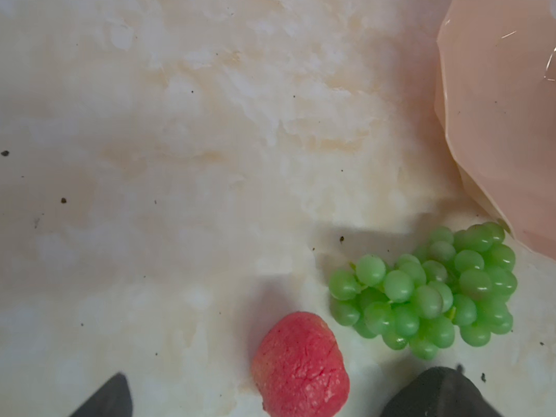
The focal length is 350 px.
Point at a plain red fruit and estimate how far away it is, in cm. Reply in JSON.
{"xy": [296, 368], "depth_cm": 18.1}
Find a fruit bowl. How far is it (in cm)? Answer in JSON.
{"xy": [546, 147], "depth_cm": 35.6}
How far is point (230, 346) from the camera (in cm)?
21.7
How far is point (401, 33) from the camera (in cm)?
33.0
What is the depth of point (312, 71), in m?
0.28
